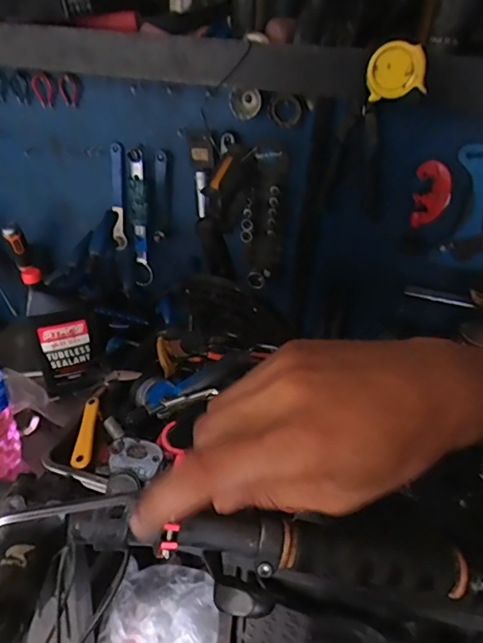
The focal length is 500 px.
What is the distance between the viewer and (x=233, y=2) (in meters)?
0.610

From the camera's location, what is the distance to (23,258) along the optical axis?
38.77 inches

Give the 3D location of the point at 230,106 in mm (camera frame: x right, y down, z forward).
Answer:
(-17, -334, 770)

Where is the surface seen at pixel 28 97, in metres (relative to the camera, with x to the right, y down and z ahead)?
(-0.373, -0.393, 0.867)

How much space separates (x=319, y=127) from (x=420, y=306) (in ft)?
1.135

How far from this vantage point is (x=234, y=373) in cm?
82.5

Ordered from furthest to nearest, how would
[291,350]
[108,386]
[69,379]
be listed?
[69,379]
[108,386]
[291,350]

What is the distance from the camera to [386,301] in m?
0.883

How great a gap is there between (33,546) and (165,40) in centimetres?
53.6

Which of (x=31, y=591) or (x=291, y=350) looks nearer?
(x=291, y=350)

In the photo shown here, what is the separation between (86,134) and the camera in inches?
34.78

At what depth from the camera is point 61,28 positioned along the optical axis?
1.925ft

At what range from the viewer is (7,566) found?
27.5cm

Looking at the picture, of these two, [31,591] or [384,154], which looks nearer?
[31,591]

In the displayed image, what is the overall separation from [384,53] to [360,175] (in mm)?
296

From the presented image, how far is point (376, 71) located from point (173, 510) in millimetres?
483

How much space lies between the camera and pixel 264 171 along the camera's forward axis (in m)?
0.819

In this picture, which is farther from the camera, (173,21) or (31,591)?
(173,21)

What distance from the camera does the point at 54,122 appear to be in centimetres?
88.3

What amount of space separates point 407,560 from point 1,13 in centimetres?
70.8

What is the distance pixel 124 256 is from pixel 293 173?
1.105ft

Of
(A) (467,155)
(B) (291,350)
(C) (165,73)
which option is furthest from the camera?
(A) (467,155)

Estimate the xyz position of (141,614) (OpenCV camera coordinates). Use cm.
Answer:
(-21.9, 64.5, 108.8)
